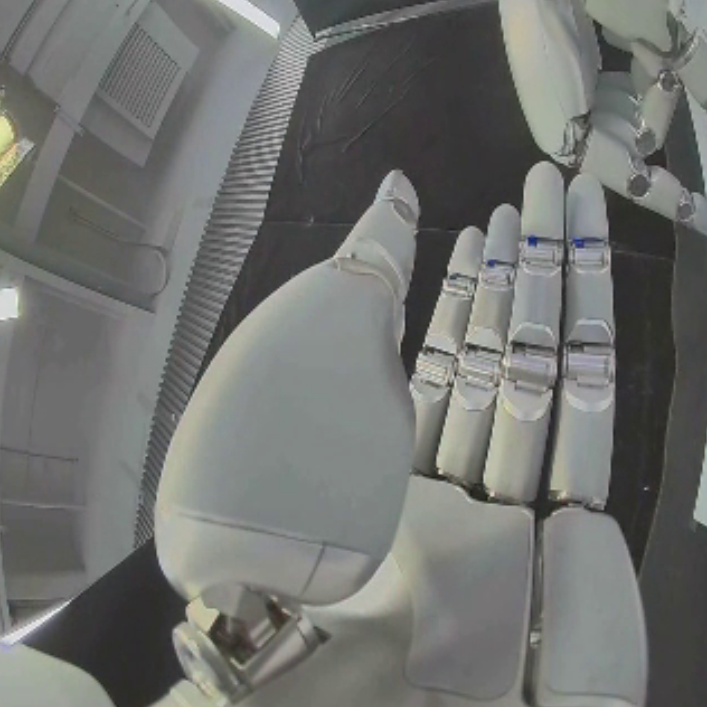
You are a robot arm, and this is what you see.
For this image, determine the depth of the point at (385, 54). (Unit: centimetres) 92.1 centimetres
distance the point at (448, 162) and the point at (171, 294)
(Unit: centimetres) 152.2 centimetres
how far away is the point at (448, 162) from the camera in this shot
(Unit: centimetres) 73.9 centimetres
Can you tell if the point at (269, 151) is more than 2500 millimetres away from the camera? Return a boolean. false
